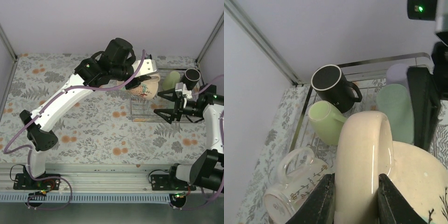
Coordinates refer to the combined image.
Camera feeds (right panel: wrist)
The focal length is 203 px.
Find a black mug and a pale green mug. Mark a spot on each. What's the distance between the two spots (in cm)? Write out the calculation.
Black mug: pixel (332, 87), depth ≈ 47.7 cm
Pale green mug: pixel (324, 122), depth ≈ 44.8 cm
Difference in the image plane ≈ 8.3 cm
Depth difference = 47.7 − 44.8 = 2.9 cm
Distance = √(difference in the image plane² + depth difference²) = √(8.3² + 2.9²) = 8.8 cm
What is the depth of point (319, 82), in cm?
49.8
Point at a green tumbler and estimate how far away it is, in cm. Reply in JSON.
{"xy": [396, 112], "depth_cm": 36.7}
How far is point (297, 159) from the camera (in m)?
0.423
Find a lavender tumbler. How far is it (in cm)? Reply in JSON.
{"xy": [396, 73], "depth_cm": 43.1}
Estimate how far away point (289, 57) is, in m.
0.697
